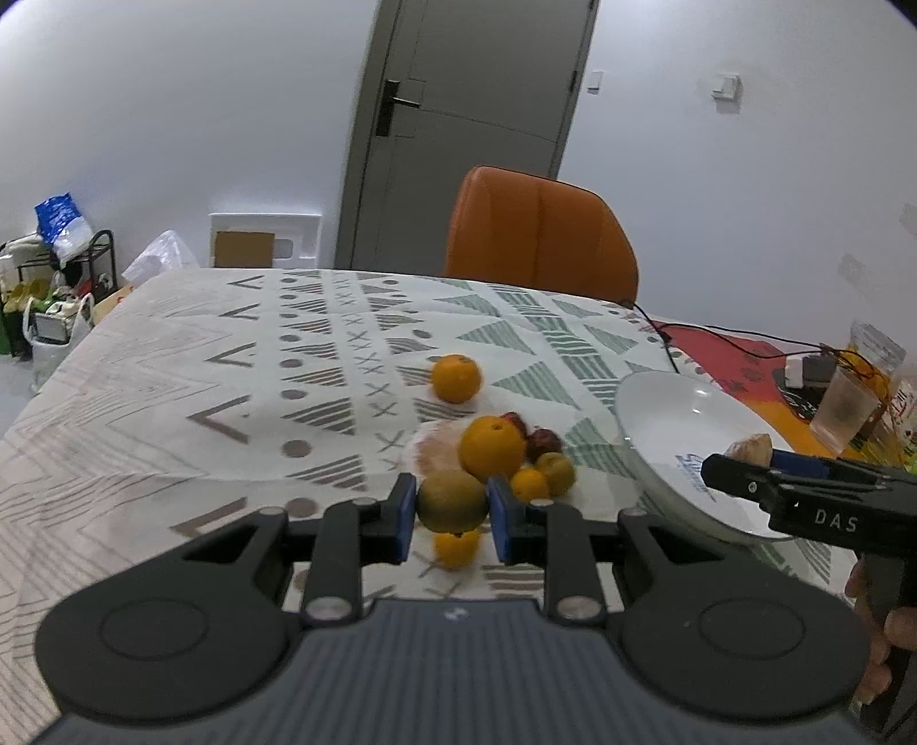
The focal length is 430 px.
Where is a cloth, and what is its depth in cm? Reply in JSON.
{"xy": [224, 394], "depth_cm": 26.8}
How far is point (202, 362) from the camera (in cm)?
29.8
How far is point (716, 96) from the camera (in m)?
0.83
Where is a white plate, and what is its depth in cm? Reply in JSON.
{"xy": [673, 420], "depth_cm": 35.3}
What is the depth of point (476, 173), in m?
0.74
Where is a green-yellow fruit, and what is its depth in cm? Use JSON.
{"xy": [450, 497], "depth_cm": 13.0}
